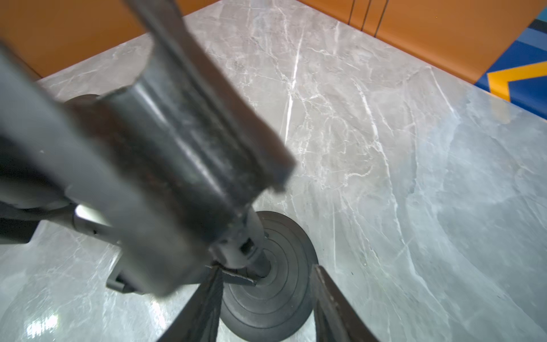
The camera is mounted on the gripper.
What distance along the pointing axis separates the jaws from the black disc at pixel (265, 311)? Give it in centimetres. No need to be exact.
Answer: Around 4 cm.
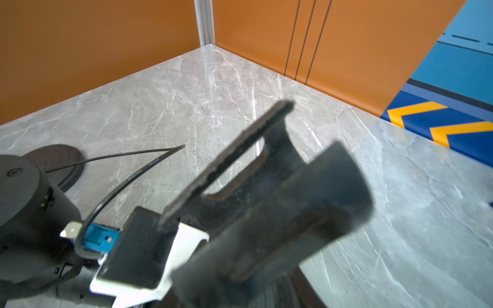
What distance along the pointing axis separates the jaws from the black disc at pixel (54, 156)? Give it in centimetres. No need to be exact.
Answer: Around 19 cm.
